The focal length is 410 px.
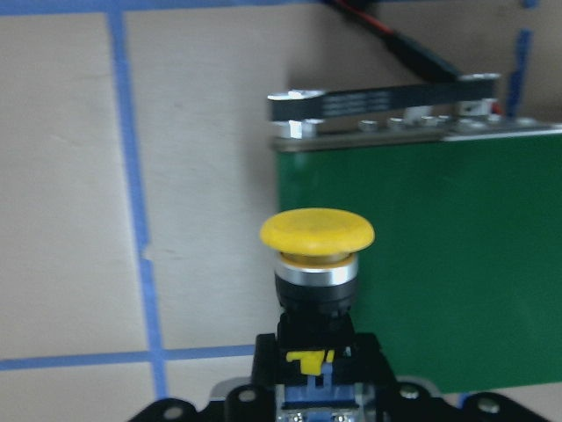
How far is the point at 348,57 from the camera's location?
0.245m

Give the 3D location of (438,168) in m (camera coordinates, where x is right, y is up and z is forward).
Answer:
(0.074, 0.021, 0.193)

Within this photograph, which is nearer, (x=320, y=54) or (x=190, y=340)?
(x=320, y=54)

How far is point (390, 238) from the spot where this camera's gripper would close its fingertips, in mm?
74

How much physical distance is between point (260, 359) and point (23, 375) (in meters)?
0.262

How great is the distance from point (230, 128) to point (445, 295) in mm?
158

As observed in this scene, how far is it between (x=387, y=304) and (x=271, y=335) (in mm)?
83

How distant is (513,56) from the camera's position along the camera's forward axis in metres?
0.250

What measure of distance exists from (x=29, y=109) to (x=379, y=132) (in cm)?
20.6

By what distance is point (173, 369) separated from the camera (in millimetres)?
309

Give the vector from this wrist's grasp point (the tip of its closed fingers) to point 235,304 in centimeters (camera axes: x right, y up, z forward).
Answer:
(-4.7, -0.9, 13.4)

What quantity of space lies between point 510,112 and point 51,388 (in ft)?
1.252

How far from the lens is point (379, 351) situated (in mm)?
141

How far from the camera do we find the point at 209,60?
0.791 ft

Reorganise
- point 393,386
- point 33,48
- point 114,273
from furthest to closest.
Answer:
point 114,273 → point 33,48 → point 393,386

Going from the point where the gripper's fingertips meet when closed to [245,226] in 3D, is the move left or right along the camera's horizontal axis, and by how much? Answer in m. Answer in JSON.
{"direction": "left", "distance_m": 0.038}

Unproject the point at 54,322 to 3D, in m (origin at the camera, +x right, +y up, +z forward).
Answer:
(-0.164, -0.078, 0.291)

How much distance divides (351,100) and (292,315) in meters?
0.105

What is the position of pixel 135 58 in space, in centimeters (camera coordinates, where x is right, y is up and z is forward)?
(-8.7, 9.0, 23.9)

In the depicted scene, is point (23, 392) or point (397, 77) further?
point (23, 392)

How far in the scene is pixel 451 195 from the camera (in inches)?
7.79

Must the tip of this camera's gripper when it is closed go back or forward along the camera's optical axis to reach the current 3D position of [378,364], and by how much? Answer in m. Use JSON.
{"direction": "back", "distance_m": 0.029}

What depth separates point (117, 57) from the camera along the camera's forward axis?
23.8 centimetres

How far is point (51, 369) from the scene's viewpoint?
0.998 feet

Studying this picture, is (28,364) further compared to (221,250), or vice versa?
(28,364)

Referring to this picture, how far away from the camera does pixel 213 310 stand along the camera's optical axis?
0.295 meters

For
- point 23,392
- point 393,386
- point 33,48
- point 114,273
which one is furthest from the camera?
point 23,392
